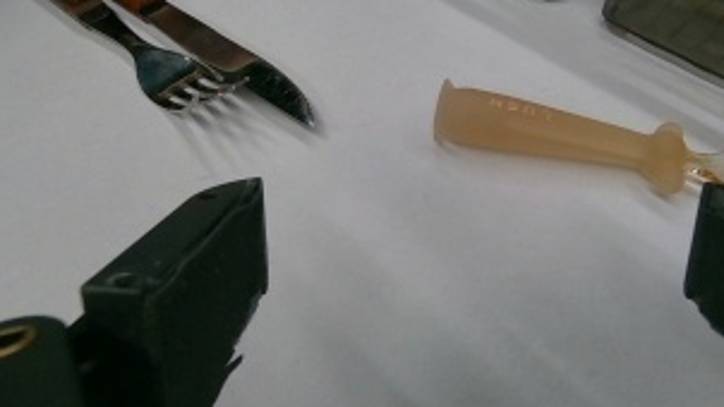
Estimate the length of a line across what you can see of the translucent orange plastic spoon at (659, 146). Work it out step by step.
True span ≈ 2.0 cm
Endpoints: (653, 184), (663, 124)
Span in the image = √((663 - 653)² + (184 - 124)²) = 61 px
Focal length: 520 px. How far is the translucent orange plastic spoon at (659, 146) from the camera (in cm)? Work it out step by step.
Depth = focal length · true span / span in the image = 520 · 2.0 / 61 = 17.0 cm
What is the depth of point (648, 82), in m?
0.19
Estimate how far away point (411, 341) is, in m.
0.13
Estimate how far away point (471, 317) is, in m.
0.14
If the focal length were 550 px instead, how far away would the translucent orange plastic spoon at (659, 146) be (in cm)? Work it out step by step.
Depth = focal length · true span / span in the image = 550 · 2.0 / 61 = 18.0 cm
